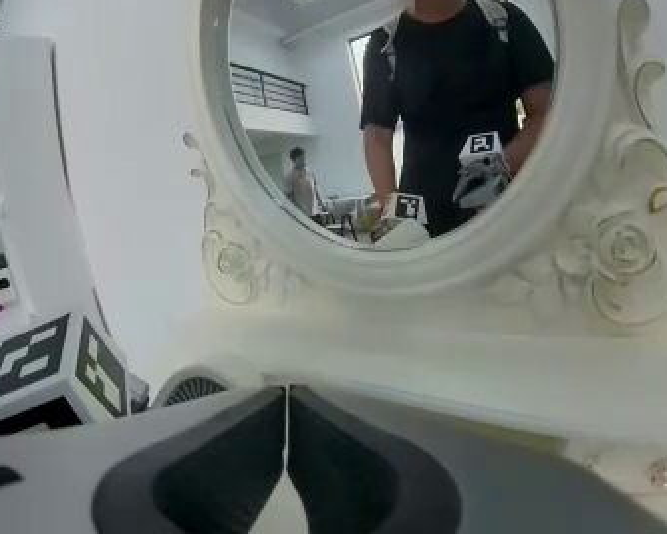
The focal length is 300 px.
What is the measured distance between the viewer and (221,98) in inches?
15.79

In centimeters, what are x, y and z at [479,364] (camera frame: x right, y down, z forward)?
(14.3, 9.6, 28.0)

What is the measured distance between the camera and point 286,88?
36.6cm

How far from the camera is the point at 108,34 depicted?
483mm

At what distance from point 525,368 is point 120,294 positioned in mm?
993

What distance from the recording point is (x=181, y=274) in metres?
0.559

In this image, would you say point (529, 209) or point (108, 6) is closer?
point (529, 209)

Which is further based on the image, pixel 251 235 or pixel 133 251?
pixel 133 251

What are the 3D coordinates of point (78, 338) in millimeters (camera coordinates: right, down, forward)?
(-123, 38, 115)

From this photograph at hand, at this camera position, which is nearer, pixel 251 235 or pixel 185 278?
pixel 251 235

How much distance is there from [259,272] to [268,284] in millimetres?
24

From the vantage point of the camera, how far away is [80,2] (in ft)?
1.707

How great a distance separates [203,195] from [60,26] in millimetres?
1093

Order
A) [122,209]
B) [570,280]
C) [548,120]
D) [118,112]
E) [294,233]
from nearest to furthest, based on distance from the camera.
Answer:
[548,120] → [570,280] → [294,233] → [118,112] → [122,209]

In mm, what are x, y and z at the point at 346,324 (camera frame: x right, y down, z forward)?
(18, 77, 398)

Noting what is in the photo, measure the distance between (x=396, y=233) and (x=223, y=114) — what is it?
314mm

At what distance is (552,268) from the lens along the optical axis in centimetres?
26.8

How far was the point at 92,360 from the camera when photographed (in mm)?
120

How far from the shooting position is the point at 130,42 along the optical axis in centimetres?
44.8

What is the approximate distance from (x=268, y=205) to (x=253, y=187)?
0.037 meters

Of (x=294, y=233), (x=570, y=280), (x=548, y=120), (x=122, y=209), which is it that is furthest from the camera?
(x=122, y=209)

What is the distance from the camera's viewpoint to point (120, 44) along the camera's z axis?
46.8cm

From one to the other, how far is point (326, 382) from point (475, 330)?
0.171m
